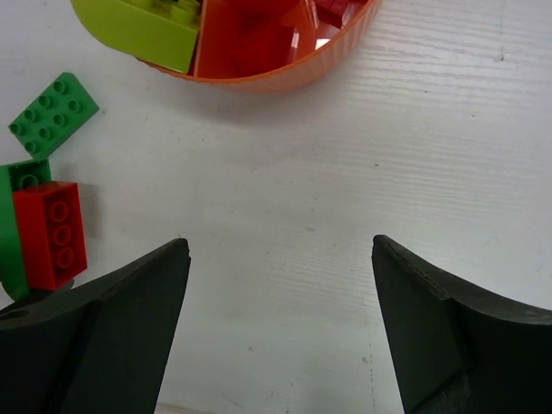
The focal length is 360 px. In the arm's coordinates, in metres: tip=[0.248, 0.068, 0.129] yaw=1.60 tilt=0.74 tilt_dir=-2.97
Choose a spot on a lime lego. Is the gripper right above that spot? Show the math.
Lime lego: at (136, 22)
Where the gripper would land: (306, 204)
Error right in the image ≈ -0.052 m
Error up in the image ≈ 0.089 m
Image right, in the arm's axes = (cos(yaw), sin(yaw)) = (cos(1.60), sin(1.60)) = (-0.029, 1.000)
Image up, in the arm's axes = (-sin(yaw), cos(yaw)) = (-1.000, -0.029)
Move = error right * image right + error up * image up = -0.052 * (-0.029, 1.000) + 0.089 * (-1.000, -0.029) = (-0.087, -0.055) m
Target = tip + move = (0.248, 0.068) + (-0.087, -0.055) = (0.161, 0.013) m
Length of the move = sqrt((-0.087)^2 + (-0.055)^2) = 0.103 m
Lined up (within 0.02 m)? 0.103 >= 0.02, so no
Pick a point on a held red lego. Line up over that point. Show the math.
Held red lego: at (50, 232)
Where the gripper would land: (306, 204)
Error right in the image ≈ -0.154 m
Error up in the image ≈ -0.009 m
Image right, in the arm's axes = (cos(yaw), sin(yaw)) = (cos(1.60), sin(1.60)) = (-0.029, 1.000)
Image up, in the arm's axes = (-sin(yaw), cos(yaw)) = (-1.000, -0.029)
Move = error right * image right + error up * image up = -0.154 * (-0.029, 1.000) + (-0.009) * (-1.000, -0.029) = (0.013, -0.154) m
Target = tip + move = (0.248, 0.068) + (0.013, -0.154) = (0.261, -0.086) m
Length of the move = sqrt(0.013^2 + (-0.154)^2) = 0.155 m
Lined up already (within 0.02 m)? 0.155 >= 0.02, so no
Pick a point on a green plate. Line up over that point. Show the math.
Green plate: at (52, 114)
Where the gripper would land: (306, 204)
Error right in the image ≈ -0.180 m
Error up in the image ≈ 0.067 m
Image right, in the arm's axes = (cos(yaw), sin(yaw)) = (cos(1.60), sin(1.60)) = (-0.029, 1.000)
Image up, in the arm's axes = (-sin(yaw), cos(yaw)) = (-1.000, -0.029)
Move = error right * image right + error up * image up = -0.180 * (-0.029, 1.000) + 0.067 * (-1.000, -0.029) = (-0.062, -0.182) m
Target = tip + move = (0.248, 0.068) + (-0.062, -0.182) = (0.186, -0.114) m
Length of the move = sqrt((-0.062)^2 + (-0.182)^2) = 0.192 m
Lined up already (within 0.02 m)? 0.192 >= 0.02, so no
